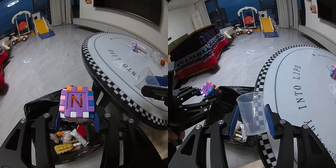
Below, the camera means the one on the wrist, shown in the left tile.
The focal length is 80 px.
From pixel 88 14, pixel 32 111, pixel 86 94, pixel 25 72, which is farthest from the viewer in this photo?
pixel 88 14

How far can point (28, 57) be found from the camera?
1.010 m

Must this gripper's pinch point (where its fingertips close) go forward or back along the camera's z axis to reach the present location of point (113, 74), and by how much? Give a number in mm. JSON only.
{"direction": "forward", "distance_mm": 92}

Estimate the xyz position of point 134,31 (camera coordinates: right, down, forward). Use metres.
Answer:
(1.112, -1.095, 1.162)

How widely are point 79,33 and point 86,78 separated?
1558 millimetres

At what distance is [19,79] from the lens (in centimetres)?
71.5

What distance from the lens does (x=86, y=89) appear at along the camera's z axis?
97mm

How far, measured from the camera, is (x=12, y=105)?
0.510 metres

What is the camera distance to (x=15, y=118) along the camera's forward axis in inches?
17.56

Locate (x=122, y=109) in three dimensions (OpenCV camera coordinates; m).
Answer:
(0.095, 0.062, 0.170)

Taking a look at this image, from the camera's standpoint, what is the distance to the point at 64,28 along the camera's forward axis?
86.07 inches

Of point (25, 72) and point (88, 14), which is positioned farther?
point (88, 14)

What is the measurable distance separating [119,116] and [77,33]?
2.061 m

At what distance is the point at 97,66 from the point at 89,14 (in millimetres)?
2428

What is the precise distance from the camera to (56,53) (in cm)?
104.7

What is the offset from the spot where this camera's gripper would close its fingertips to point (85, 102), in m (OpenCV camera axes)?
(0.012, -0.012, -0.044)

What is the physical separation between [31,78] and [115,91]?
86.0 cm

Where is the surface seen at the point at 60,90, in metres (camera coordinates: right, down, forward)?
(-0.126, 0.035, 0.415)

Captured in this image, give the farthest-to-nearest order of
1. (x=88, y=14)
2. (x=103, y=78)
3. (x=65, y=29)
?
(x=65, y=29) → (x=88, y=14) → (x=103, y=78)

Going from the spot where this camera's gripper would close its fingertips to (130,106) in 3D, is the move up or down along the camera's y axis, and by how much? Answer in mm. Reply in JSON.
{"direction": "down", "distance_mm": 20}

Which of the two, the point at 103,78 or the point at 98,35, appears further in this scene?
the point at 98,35

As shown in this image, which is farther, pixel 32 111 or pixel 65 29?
pixel 65 29

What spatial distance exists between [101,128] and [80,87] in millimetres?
54

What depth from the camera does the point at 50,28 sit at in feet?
7.238

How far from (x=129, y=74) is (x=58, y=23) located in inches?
146.23

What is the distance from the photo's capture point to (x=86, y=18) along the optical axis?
1826mm

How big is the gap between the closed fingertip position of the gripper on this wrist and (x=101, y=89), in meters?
0.103
